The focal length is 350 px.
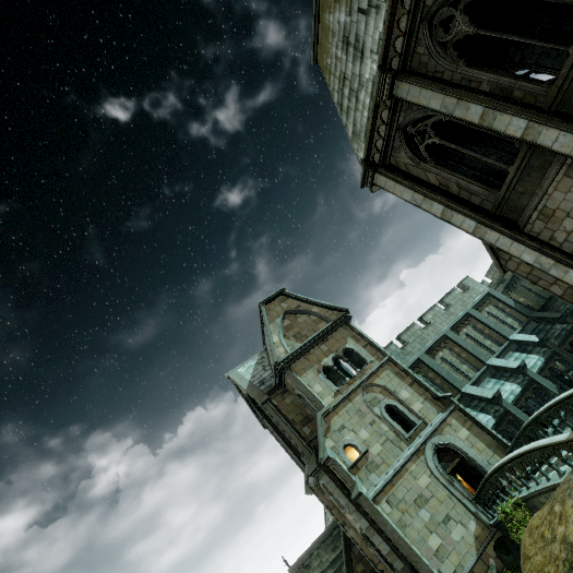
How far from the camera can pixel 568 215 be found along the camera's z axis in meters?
10.4

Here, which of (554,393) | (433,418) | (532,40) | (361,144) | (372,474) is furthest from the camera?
(554,393)

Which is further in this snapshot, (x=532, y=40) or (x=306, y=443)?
(x=306, y=443)

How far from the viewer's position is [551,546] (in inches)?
197

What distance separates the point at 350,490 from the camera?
1720cm

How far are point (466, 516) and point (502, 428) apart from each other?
259 inches

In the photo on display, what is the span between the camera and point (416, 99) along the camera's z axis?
1187 cm

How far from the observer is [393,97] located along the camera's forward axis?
41.5 feet

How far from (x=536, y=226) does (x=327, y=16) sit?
1243cm

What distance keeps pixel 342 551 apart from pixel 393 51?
2955cm

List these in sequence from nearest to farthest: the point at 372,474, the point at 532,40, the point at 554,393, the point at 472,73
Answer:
1. the point at 532,40
2. the point at 472,73
3. the point at 372,474
4. the point at 554,393

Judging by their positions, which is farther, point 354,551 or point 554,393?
point 354,551

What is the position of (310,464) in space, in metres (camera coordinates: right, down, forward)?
(1.45, 10.43, 19.97)

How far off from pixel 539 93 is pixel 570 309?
22569mm

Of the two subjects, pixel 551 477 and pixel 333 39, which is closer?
pixel 551 477

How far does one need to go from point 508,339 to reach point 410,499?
15462 millimetres

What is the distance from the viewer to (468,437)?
18.7 metres

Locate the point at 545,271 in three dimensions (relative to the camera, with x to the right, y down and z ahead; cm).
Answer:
(825, -45, 1120)

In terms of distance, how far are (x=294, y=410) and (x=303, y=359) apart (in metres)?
3.46

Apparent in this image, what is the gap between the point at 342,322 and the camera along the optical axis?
79.1 ft

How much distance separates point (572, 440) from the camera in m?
10.5

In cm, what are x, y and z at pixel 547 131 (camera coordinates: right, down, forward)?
(696, -409, 954)

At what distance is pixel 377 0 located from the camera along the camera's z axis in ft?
39.5
